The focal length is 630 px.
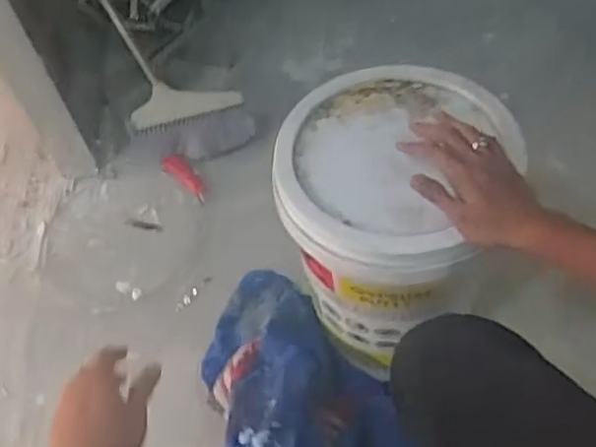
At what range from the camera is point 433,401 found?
661 mm

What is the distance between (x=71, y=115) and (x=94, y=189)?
149mm

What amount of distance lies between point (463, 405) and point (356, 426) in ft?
0.770

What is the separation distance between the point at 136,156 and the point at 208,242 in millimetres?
248

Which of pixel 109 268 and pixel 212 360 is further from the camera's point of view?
pixel 109 268

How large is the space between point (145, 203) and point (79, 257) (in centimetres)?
16.7

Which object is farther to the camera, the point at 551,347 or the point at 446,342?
the point at 551,347

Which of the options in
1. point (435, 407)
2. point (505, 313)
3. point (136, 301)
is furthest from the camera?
point (136, 301)

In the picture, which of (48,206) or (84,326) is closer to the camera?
(84,326)

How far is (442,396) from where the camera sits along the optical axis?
0.661m

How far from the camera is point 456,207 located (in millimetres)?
621

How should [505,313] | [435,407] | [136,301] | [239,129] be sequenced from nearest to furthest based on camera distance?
[435,407]
[505,313]
[136,301]
[239,129]

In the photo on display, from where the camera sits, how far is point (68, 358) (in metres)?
0.992

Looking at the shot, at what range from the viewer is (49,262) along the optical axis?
1.099 m

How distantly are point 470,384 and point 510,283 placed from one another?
0.323m

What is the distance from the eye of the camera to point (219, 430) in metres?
0.987

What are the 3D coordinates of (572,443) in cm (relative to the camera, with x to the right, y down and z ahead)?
(26.3, 21.1, 59.9)

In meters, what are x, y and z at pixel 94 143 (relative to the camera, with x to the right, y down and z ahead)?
(-0.403, -0.159, 1.238)

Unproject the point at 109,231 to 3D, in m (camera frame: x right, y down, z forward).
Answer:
(-0.337, 0.015, 1.121)

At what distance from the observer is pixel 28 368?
3.325 feet

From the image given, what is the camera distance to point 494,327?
26.70 inches

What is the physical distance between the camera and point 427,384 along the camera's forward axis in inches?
26.39

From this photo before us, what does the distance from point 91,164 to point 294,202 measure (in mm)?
735
